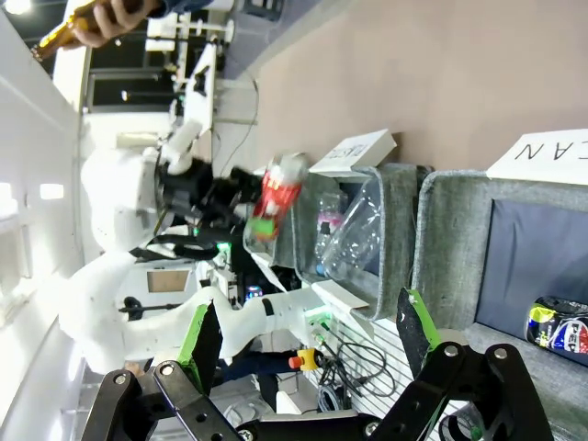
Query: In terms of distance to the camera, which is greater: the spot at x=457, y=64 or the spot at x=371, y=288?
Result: The spot at x=371, y=288.
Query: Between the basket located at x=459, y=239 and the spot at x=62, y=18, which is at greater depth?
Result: The spot at x=62, y=18.
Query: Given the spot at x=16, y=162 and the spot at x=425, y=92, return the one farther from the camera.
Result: The spot at x=16, y=162.
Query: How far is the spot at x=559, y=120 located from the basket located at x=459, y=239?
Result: 19.2 cm.
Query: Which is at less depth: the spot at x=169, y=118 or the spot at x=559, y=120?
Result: The spot at x=559, y=120.
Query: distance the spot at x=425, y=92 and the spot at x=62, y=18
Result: 624.4 cm.
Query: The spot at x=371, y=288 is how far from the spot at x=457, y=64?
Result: 39.2 cm.
